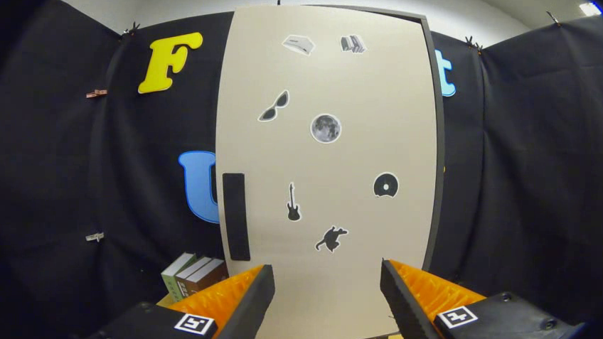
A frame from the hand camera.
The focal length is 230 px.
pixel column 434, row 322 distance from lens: 6.0 centimeters.
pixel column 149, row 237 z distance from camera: 71.5 centimeters.
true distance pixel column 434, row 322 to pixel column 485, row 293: 115.7 centimeters.
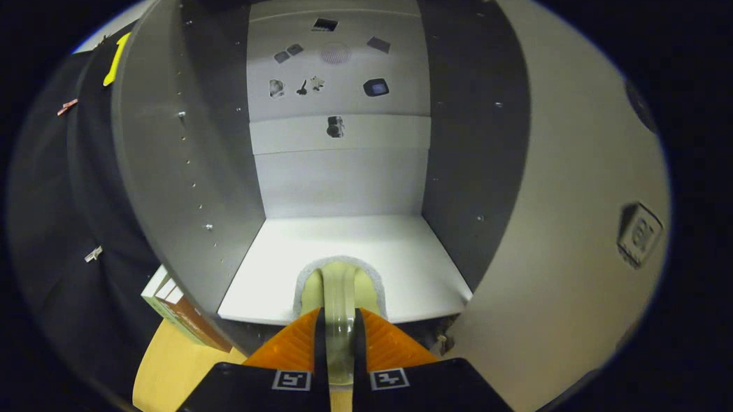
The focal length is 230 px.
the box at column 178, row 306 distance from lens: 26.7 centimeters.
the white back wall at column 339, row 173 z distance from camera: 44.4 centimeters.
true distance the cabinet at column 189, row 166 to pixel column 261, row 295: 21.0 centimeters.
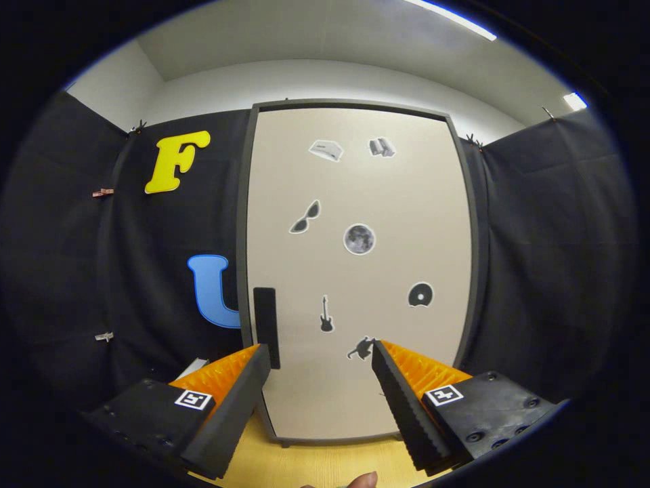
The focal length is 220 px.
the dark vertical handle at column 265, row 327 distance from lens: 29.7 centimeters.
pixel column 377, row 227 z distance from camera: 31.0 centimeters.
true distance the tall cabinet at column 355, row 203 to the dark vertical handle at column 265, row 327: 24.3 centimeters.
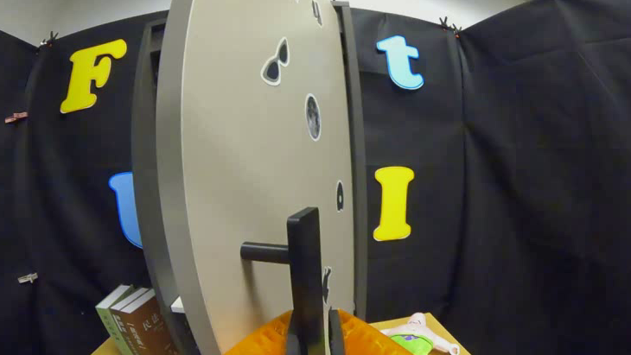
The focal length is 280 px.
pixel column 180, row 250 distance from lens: 9.4 centimeters.
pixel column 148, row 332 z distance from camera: 49.0 centimeters.
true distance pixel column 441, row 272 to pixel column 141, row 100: 112.7 centimeters.
